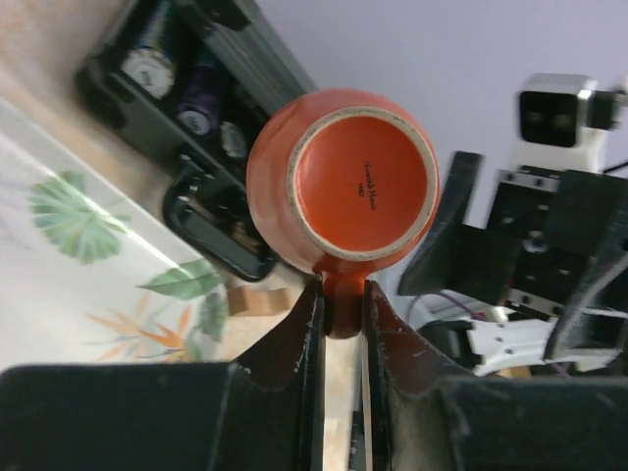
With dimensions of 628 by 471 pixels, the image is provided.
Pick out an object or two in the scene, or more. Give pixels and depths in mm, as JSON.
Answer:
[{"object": "orange mug", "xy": [342, 182], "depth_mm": 108}]

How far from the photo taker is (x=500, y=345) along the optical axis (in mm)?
525

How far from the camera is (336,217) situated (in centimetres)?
10.8

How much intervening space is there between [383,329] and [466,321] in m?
0.502

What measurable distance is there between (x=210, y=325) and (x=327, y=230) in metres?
0.303

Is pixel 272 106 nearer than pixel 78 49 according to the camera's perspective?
Yes

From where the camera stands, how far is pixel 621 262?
8.40 inches

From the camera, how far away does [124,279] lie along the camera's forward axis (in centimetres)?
33.3

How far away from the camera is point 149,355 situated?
1.074ft

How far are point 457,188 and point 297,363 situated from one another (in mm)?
238

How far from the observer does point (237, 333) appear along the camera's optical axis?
0.424m

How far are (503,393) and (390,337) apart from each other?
6.1 centimetres

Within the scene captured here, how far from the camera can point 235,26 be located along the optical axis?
318 millimetres

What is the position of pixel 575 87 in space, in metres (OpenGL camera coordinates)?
(0.165, 0.093, -0.253)

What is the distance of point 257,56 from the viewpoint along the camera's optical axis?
33.5cm

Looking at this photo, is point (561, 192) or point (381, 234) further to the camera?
point (561, 192)

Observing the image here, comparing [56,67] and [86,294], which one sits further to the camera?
[56,67]

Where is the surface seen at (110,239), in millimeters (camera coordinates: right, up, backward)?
(-156, -3, -336)
